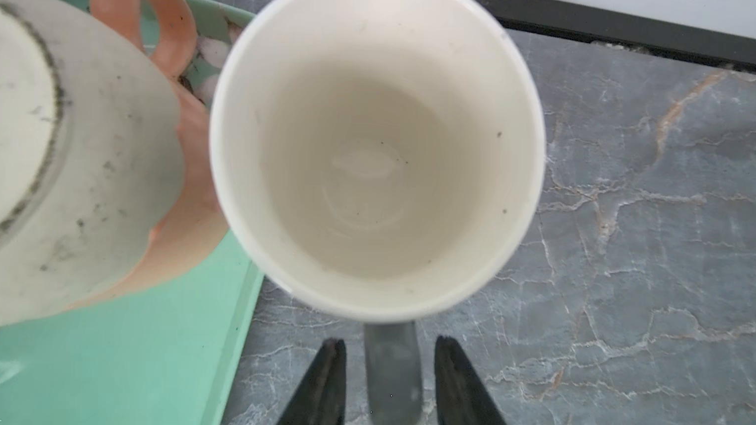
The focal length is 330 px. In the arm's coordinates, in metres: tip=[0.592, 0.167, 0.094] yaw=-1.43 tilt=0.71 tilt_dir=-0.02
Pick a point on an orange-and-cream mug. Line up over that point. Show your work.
Orange-and-cream mug: pixel (26, 147)
Where the gripper would land: (392, 355)
Gap right in the image ≈ -0.085 m
Gap up in the image ≈ 0.047 m
Image right, in the arm's axes = (cos(yaw), sin(yaw)) = (cos(-1.43), sin(-1.43)) = (0.140, -0.990)
Image up, in the arm's axes = (-sin(yaw), cos(yaw)) = (0.990, 0.140)
Move = gap right * image right + gap up * image up = -0.085 * (0.140, -0.990) + 0.047 * (0.990, 0.140) = (0.035, 0.091) m
New position = tip + move = (0.592, 0.167) + (0.035, 0.091) = (0.627, 0.258) m
Length of the move = sqrt(0.035^2 + 0.091^2) = 0.097 m
Lined up already (within 0.02 m)? 0.097 >= 0.02, so no
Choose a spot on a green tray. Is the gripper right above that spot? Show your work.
Green tray: pixel (129, 374)
Where the gripper would land: (392, 355)
Gap right in the image ≈ -0.107 m
Gap up in the image ≈ -0.024 m
Image right, in the arm's axes = (cos(yaw), sin(yaw)) = (cos(-1.43), sin(-1.43)) = (0.140, -0.990)
Image up, in the arm's axes = (-sin(yaw), cos(yaw)) = (0.990, 0.140)
Move = gap right * image right + gap up * image up = -0.107 * (0.140, -0.990) + (-0.024) * (0.990, 0.140) = (-0.039, 0.103) m
New position = tip + move = (0.592, 0.167) + (-0.039, 0.103) = (0.553, 0.270) m
Length of the move = sqrt((-0.039)^2 + 0.103^2) = 0.110 m
Lined up (within 0.02 m)? 0.110 >= 0.02, so no
